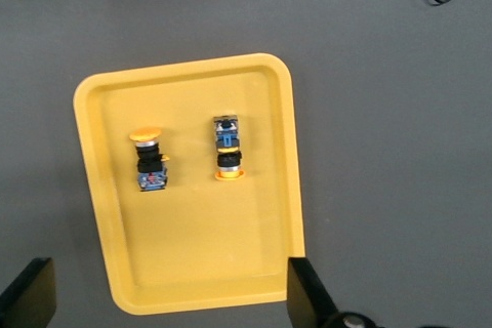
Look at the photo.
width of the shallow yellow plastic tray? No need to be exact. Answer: Close to 10 in.
